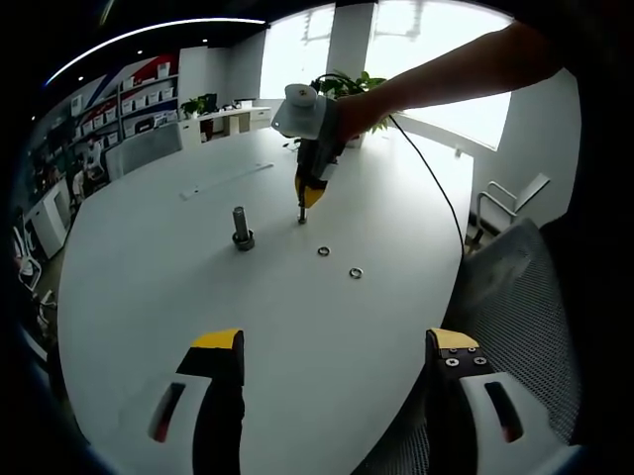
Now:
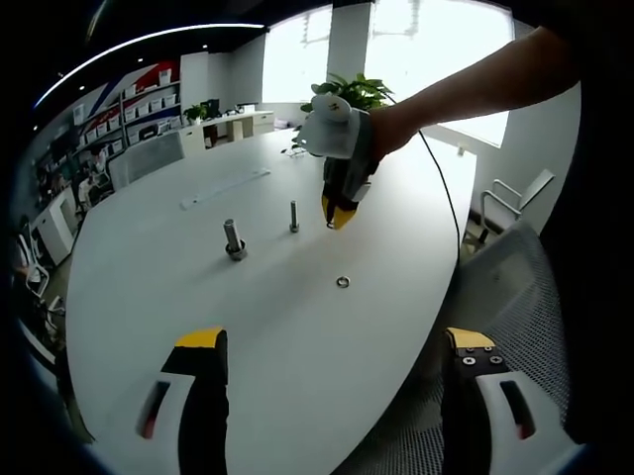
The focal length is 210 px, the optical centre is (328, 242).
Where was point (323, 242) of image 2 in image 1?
[331, 234]
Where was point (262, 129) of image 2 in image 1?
[258, 124]
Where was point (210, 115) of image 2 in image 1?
[207, 109]
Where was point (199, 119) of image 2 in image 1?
[196, 113]
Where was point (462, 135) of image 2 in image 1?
[457, 136]
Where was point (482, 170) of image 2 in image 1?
[480, 173]
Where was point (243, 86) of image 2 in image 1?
[241, 82]
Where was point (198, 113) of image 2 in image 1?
[196, 107]
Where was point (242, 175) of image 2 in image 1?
[244, 167]
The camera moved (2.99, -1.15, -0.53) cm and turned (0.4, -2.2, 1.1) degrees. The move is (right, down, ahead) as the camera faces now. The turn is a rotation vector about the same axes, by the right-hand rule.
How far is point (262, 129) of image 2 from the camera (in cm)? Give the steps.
Same point in image 1: (258, 124)
Lens distortion: too large to triangulate
Depth by eye ≈ 271.2 cm
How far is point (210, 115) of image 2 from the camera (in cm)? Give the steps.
Same point in image 1: (207, 109)
Lens distortion: too large to triangulate
Depth by eye ≈ 247.5 cm
